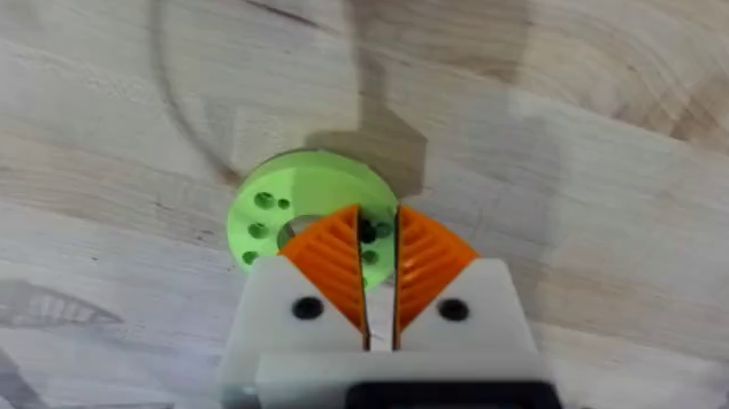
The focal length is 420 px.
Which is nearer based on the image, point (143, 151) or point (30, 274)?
point (143, 151)

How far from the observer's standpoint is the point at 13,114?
19.7 cm

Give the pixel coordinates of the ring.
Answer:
(299, 210)

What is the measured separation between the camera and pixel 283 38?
176 millimetres

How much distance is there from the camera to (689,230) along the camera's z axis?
231mm

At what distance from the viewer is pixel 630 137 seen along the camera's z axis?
0.200m

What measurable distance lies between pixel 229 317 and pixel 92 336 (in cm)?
9.8

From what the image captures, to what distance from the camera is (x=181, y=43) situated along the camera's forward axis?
0.178 m

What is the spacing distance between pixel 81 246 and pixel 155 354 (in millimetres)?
101

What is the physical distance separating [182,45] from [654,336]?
332 mm

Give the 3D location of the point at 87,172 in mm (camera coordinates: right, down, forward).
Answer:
(-140, -16, 214)

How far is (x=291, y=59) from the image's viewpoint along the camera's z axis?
0.181 meters

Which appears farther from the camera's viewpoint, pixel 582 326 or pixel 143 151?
pixel 582 326

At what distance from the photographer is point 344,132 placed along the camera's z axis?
0.200m

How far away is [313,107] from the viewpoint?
19.3cm

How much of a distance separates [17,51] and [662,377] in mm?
435

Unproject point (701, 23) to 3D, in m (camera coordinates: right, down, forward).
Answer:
(0.139, -0.075, 0.170)

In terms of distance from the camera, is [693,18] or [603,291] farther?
[603,291]
